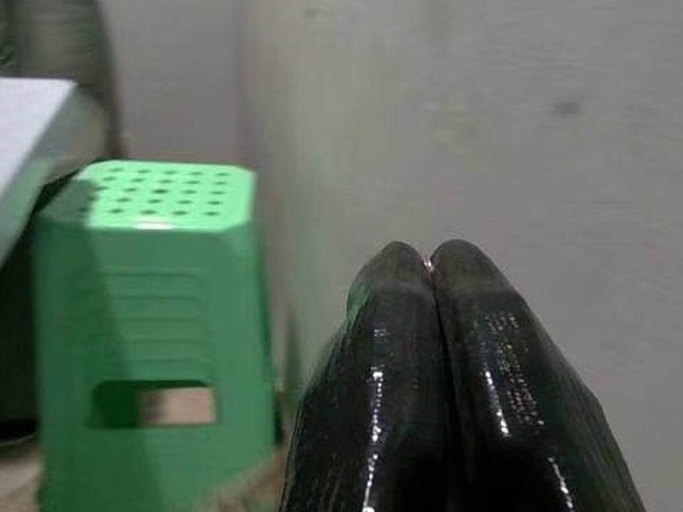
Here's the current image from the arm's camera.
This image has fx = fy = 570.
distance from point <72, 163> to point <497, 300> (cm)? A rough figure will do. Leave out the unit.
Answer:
85
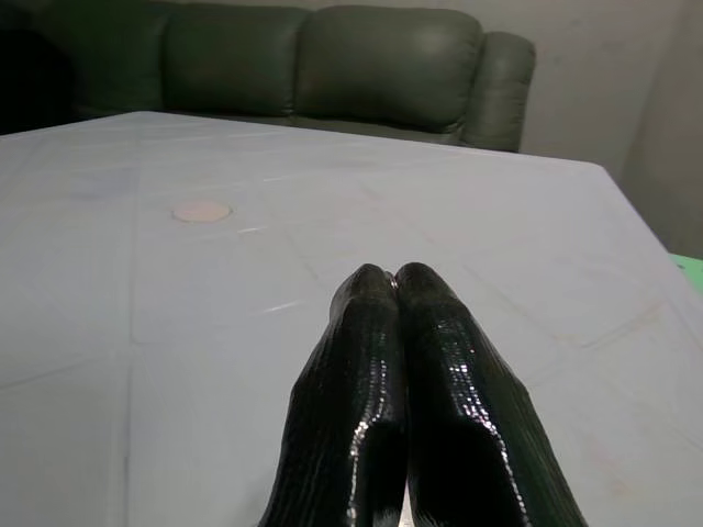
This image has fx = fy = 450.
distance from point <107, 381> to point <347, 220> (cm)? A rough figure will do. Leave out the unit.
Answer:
22
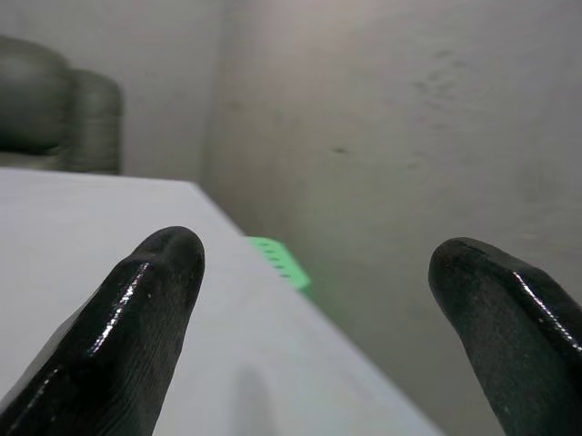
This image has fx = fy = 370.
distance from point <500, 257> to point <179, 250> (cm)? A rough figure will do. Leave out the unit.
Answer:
7
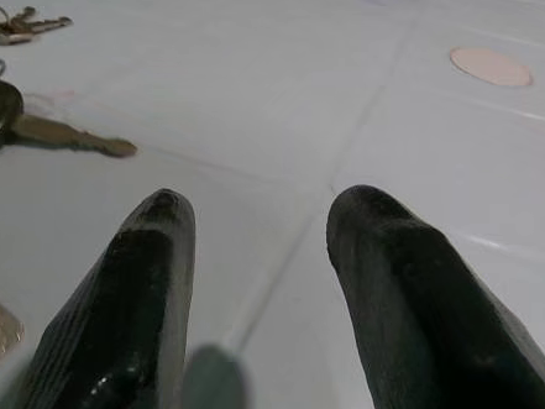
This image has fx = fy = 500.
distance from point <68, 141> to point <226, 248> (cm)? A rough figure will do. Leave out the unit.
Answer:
7
